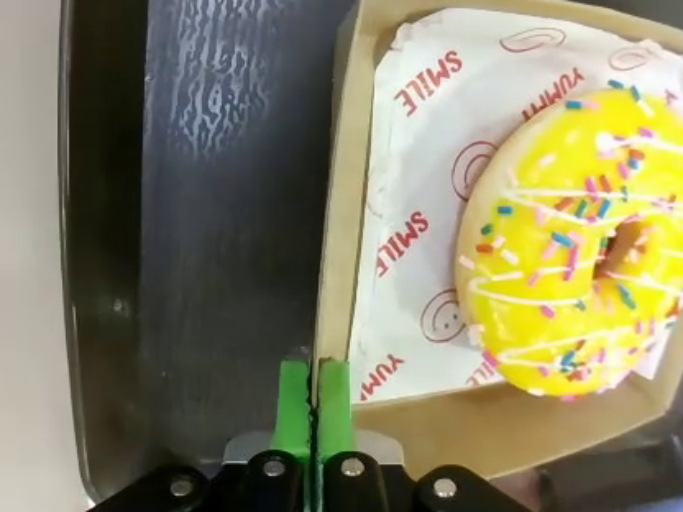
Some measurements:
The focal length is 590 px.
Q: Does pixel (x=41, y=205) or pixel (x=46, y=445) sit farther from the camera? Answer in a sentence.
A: Pixel (x=46, y=445) is the more distant one.
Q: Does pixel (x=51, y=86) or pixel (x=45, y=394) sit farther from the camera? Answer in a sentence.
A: Pixel (x=45, y=394) is the more distant one.
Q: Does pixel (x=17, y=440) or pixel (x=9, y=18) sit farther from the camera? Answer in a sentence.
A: Pixel (x=17, y=440) is the more distant one.
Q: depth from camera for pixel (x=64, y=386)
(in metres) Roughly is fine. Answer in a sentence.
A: It's 0.43 m away.
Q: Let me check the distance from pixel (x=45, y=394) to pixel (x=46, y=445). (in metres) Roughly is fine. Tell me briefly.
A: 0.05 m
